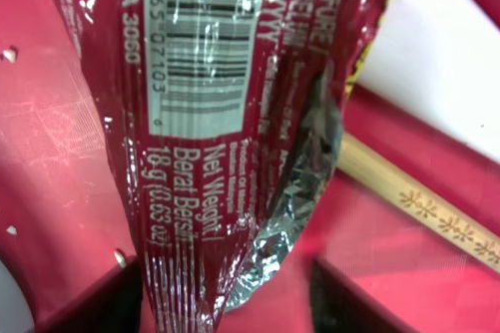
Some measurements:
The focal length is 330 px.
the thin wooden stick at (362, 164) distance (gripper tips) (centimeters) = 5.0
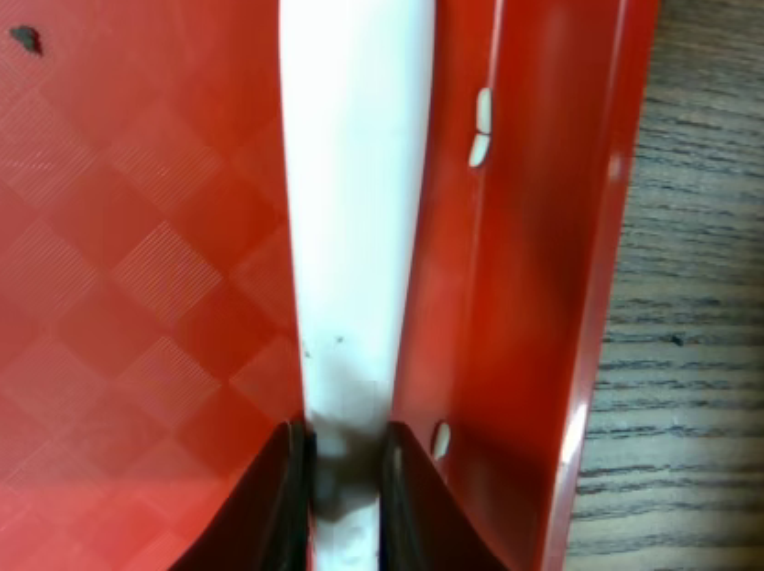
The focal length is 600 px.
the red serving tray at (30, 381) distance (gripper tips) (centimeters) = 4.9
